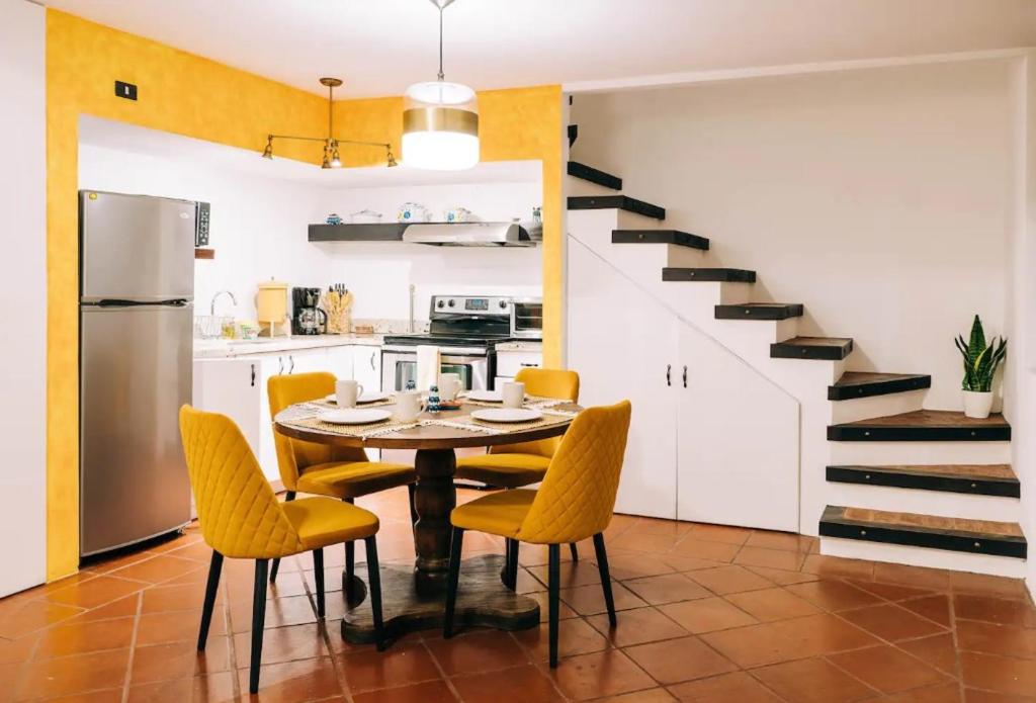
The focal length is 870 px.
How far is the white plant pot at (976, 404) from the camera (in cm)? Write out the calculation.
Edge pixels: (963, 404), (992, 404)
True size ≈ 16.6 cm
Apparent size = 992 − 963 = 29 px
Distance = focal length × true size / apparent size = 870 × 16.6 / 29 = 498.0 cm
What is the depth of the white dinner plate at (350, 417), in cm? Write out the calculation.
Edge pixels: (317, 416), (391, 416)
True size ≈ 27.5 cm
Apparent size = 391 − 317 = 74 px
Distance = focal length × true size / apparent size = 870 × 27.5 / 74 = 323.3 cm
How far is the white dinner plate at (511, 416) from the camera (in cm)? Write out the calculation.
Edge pixels: (470, 415), (542, 415)
True size ≈ 27.7 cm
Apparent size = 542 − 470 = 72 px
Distance = focal length × true size / apparent size = 870 × 27.7 / 72 = 334.7 cm
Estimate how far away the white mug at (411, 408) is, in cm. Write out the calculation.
Edge pixels: (409, 390), (409, 422)
True size ≈ 12.3 cm
Apparent size = 422 − 390 = 32 px
Distance = focal length × true size / apparent size = 870 × 12.3 / 32 = 334.4 cm
